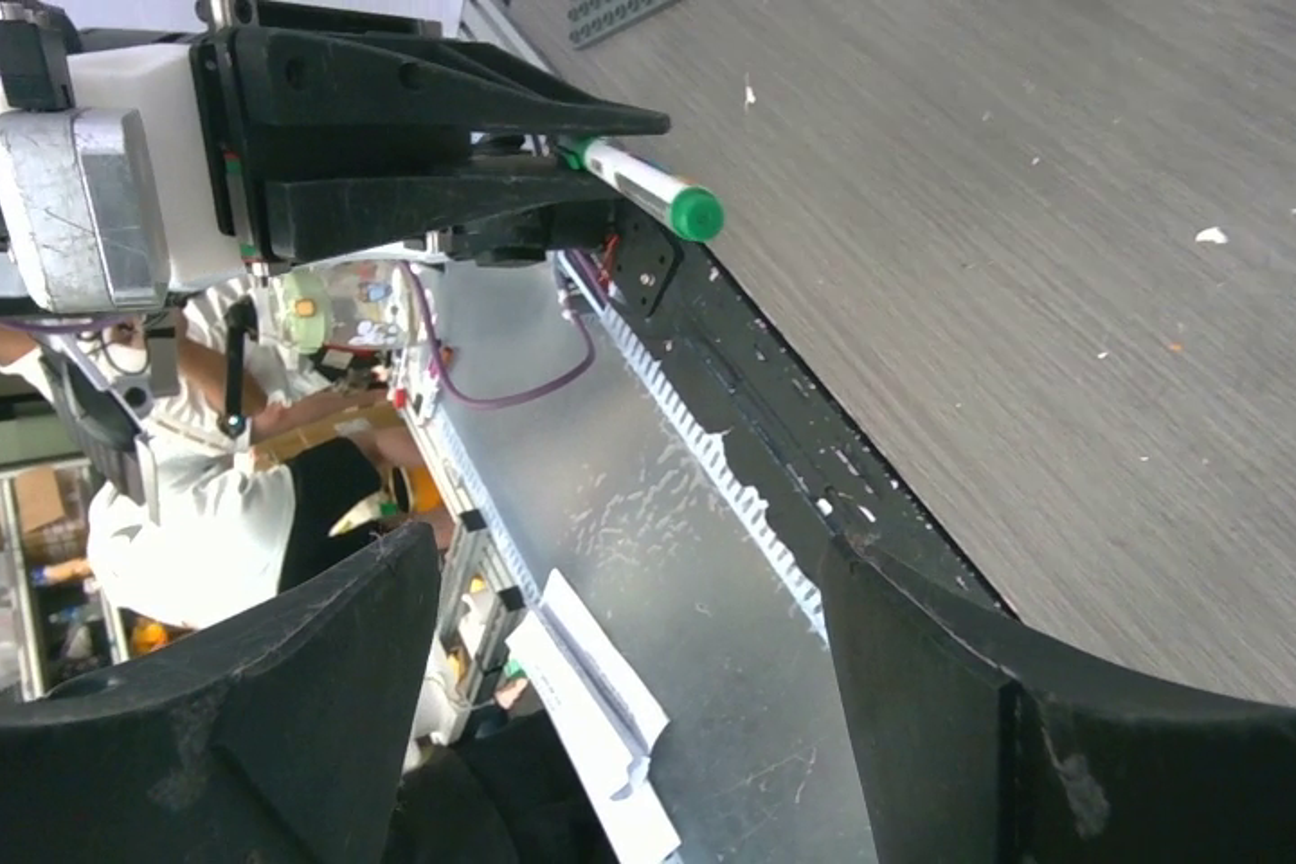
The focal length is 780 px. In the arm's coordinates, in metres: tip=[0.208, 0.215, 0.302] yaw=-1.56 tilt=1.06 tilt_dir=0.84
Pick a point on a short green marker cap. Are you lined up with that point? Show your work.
Short green marker cap: pixel (695, 206)
Spot straight below the gripper: (1194, 380)
Error right in the picture ≈ -0.027 m
Error up in the picture ≈ 0.062 m
Picture right, in the arm's axes = (cos(yaw), sin(yaw)) = (cos(-1.56), sin(-1.56)) = (0.011, -1.000)
Picture up, in the arm's axes = (-sin(yaw), cos(yaw)) = (1.000, 0.011)
Move = error right × picture right + error up × picture up = -0.027 × (0.011, -1.000) + 0.062 × (1.000, 0.011) = (0.062, 0.028) m
Goal = tip + move = (0.208, 0.215) + (0.062, 0.028) = (0.270, 0.243) m
Distance to move = √(0.062² + 0.028²) = 0.068 m
Lined up (within 0.02 m)? 0.068 ≥ 0.02, so no
